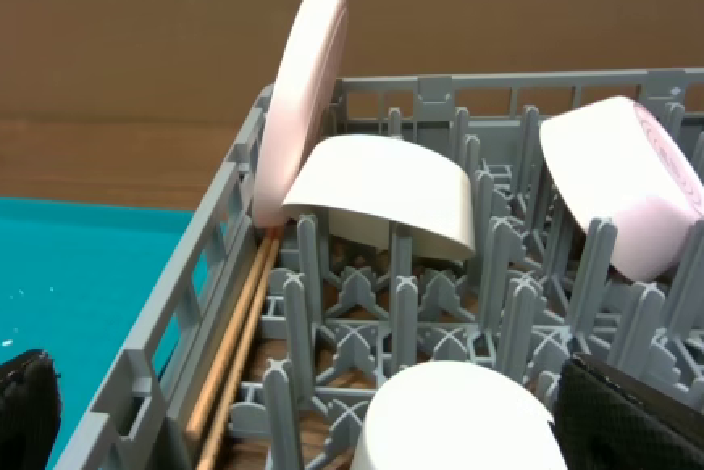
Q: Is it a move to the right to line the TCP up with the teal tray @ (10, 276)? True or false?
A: False.
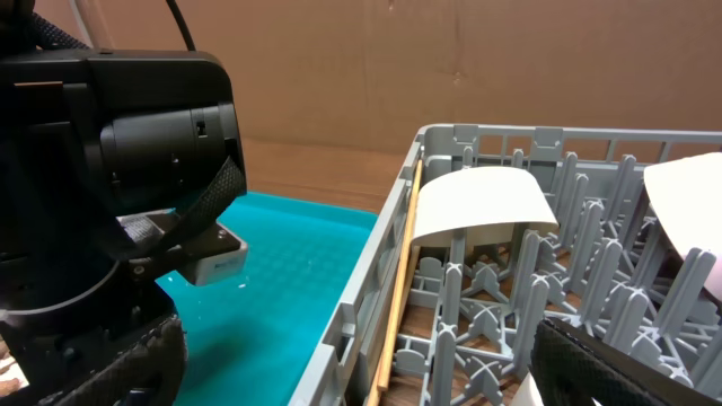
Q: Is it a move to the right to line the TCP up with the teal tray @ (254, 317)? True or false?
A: False.
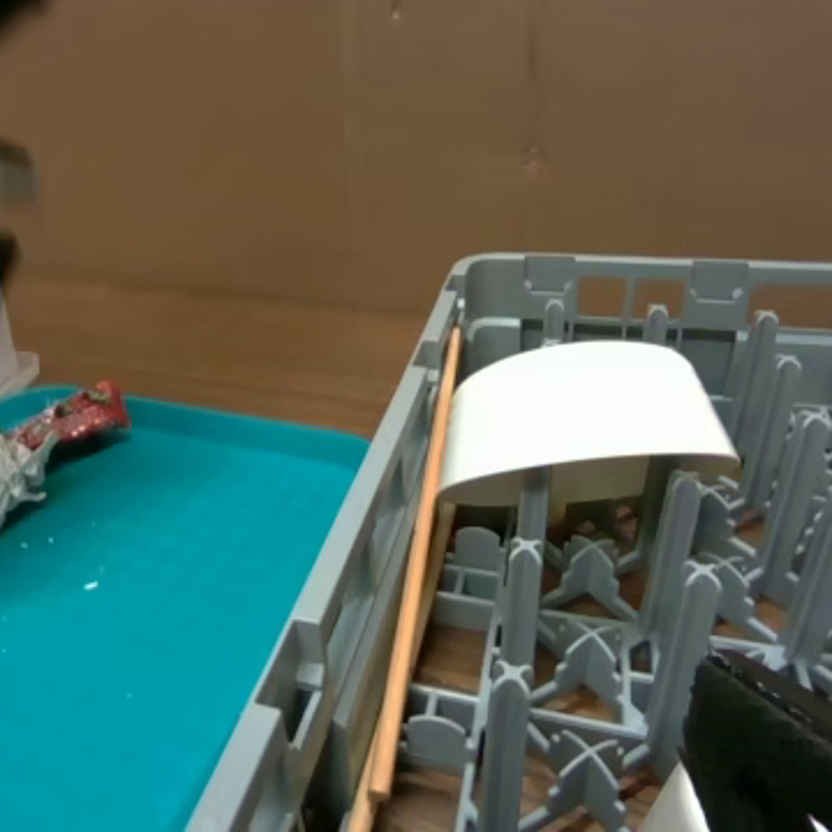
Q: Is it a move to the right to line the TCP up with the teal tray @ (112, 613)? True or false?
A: False.
